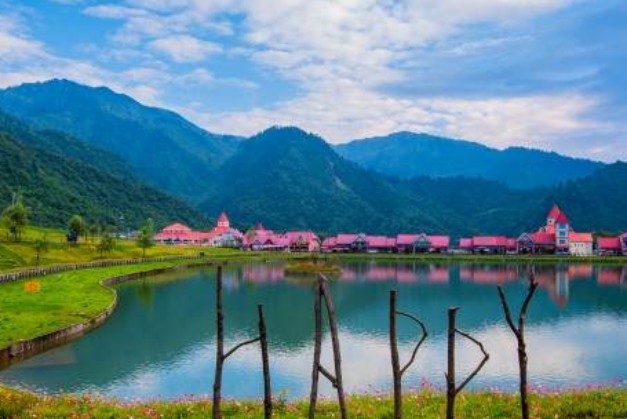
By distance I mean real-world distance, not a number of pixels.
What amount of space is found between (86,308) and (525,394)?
3502 centimetres

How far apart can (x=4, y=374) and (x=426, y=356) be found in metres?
19.2

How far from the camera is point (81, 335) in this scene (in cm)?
3211

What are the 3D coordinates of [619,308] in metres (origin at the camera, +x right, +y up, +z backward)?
(26.33, -8.60, -44.74)

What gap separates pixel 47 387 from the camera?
21.3m

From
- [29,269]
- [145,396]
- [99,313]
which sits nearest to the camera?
[145,396]

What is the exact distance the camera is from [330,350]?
1069 inches

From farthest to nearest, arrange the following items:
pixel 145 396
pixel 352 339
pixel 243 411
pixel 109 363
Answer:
pixel 352 339
pixel 109 363
pixel 145 396
pixel 243 411

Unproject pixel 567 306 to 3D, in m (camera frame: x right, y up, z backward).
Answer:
(22.13, -8.60, -45.45)

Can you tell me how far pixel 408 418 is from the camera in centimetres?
1209

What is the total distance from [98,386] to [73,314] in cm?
1488

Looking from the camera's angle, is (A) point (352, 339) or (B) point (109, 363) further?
(A) point (352, 339)

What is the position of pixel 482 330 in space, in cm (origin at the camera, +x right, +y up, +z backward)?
(1088, -783, -3345)

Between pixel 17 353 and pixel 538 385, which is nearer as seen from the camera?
pixel 538 385

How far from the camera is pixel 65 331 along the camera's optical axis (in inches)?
1228

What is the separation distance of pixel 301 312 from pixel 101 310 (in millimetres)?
15031

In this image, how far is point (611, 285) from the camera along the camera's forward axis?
62.8 meters

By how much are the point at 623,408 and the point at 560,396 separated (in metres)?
2.07

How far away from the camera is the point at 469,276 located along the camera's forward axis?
76940mm

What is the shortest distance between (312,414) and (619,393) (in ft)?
29.8

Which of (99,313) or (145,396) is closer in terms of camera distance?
(145,396)

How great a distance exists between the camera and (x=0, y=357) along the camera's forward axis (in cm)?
2500

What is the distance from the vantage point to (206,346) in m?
29.7
